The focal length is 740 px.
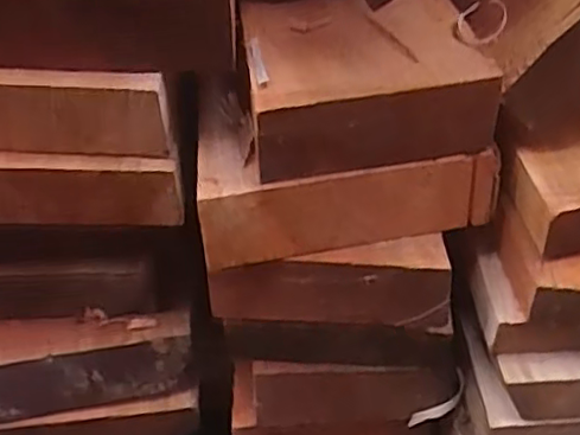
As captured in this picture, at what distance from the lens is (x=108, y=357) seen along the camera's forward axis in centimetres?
45.0

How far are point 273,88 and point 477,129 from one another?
0.342ft

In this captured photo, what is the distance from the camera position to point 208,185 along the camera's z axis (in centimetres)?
35.5

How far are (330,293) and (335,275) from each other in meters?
0.01

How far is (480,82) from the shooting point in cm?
34.5

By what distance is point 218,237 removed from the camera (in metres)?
0.36

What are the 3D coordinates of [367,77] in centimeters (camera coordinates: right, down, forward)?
(3.6, -6.6, 34.4)

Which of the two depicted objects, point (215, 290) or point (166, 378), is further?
point (166, 378)

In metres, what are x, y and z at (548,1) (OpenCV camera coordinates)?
(0.129, -0.108, 0.356)

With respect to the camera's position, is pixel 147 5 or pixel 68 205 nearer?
pixel 147 5

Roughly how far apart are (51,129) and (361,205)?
15.7 centimetres

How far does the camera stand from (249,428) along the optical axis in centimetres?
45.3

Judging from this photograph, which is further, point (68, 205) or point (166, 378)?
point (166, 378)

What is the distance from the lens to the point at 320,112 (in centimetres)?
33.4

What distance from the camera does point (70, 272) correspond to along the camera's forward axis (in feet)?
1.45

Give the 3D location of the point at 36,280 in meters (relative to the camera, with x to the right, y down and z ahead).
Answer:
(-0.146, 0.036, 0.444)

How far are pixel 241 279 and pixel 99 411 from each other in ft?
0.50

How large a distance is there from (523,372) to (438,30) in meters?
0.19

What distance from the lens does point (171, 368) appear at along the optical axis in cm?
46.3

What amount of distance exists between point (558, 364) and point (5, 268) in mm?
313

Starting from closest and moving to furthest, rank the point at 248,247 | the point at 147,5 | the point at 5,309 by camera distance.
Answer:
the point at 147,5 → the point at 248,247 → the point at 5,309

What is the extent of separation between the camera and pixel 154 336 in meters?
0.45

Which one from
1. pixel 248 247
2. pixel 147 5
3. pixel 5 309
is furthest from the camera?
pixel 5 309
